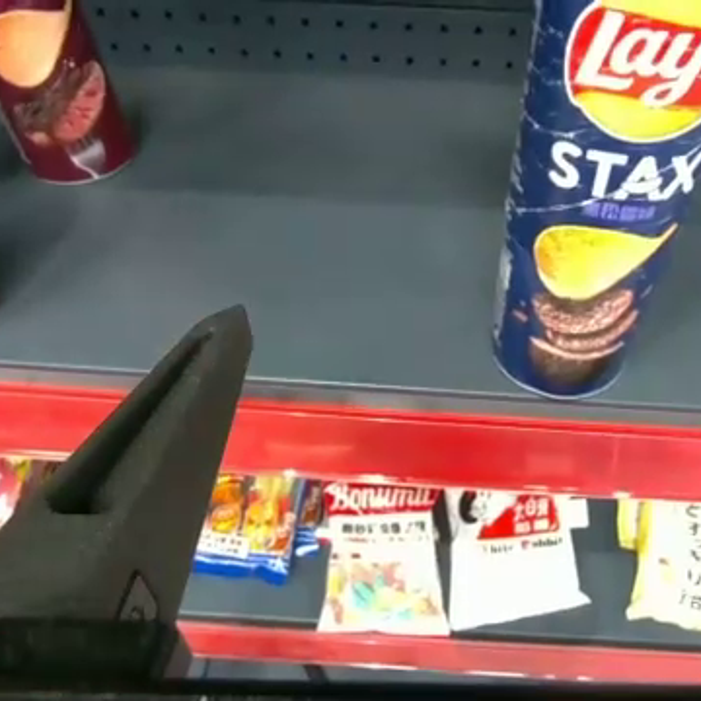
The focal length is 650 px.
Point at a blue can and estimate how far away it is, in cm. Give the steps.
Location: (622, 195)
Edges: (511, 177), (687, 203)
Span in the image = √((687 - 511)² + (203 - 177)²) = 178 px
True span ≈ 6.1 cm
Distance from the camera = focal length · true span / span in the image = 650 · 6.1 / 178 = 22.3 cm
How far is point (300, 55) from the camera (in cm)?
48.9
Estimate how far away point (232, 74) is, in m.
0.496
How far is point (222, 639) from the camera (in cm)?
64.3
